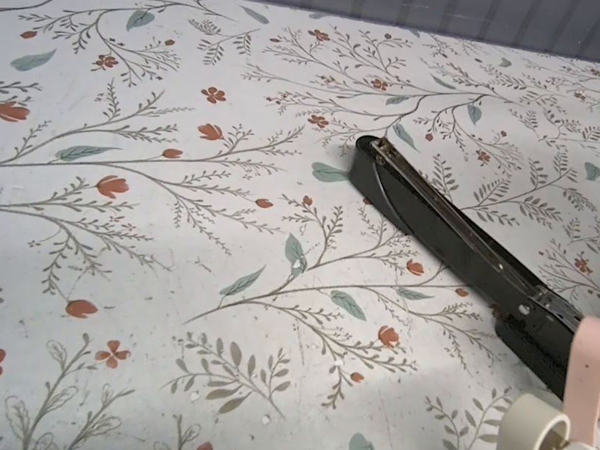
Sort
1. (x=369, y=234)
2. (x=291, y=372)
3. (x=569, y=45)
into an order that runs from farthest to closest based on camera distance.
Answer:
(x=569, y=45), (x=369, y=234), (x=291, y=372)

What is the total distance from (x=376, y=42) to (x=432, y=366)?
0.326 m

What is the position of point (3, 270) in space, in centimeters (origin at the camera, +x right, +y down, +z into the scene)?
(-12.8, 1.9, 23.8)

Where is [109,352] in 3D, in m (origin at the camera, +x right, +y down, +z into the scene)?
(-0.079, 0.051, 0.222)

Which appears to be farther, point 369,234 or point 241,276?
point 369,234

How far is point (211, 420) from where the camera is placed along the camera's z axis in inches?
8.25

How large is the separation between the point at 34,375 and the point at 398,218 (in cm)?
20.0

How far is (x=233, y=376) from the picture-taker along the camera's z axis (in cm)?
22.4

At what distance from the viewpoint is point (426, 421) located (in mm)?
226

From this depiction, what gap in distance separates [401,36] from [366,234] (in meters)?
0.280

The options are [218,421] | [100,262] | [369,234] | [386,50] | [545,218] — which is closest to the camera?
[218,421]

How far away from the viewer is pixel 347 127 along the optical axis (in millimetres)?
373

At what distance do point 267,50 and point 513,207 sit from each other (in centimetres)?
23.0

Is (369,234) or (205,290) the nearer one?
(205,290)

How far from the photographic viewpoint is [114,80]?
34.7 cm

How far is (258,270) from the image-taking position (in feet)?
0.873

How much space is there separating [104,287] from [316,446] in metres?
0.118

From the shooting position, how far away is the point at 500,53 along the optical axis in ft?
1.773

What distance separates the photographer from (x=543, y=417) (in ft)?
0.513

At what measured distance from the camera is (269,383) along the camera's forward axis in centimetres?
22.5

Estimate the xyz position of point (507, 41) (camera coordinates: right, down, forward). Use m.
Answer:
(0.269, -0.220, 0.612)

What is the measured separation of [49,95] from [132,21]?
0.350 ft

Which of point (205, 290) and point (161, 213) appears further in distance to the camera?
point (161, 213)
